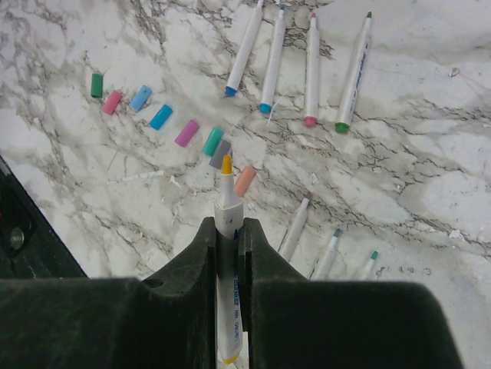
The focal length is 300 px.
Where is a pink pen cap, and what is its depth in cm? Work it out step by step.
Position in the image: (192, 127)
Opposite edges: (178, 145), (196, 122)
Span in pixels = √((196 - 178)² + (145 - 122)²) = 29 px
Real span ≈ 3.2 cm
Depth = focal length × real span / span in pixels = 300 × 3.2 / 29 = 33.1 cm
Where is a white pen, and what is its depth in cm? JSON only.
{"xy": [256, 17], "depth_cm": 31.7}
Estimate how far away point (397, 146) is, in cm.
26.0
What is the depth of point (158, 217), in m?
0.350
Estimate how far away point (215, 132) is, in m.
0.322
